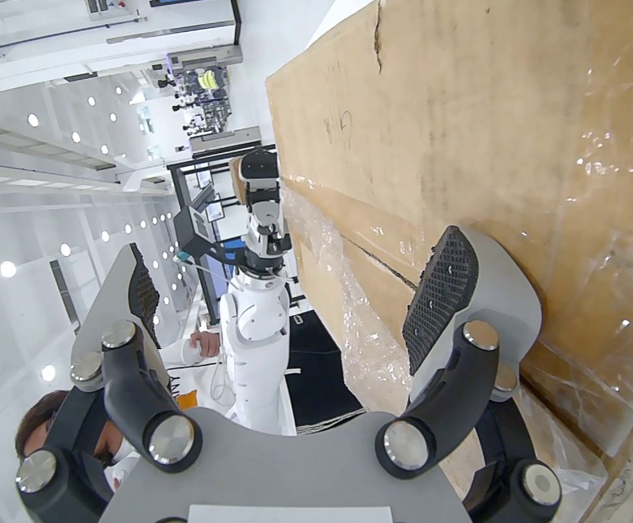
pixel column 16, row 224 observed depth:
407cm
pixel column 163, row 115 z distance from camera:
520cm
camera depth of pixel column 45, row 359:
428cm
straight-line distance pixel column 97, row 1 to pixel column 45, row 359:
473cm
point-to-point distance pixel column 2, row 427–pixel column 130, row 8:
521cm
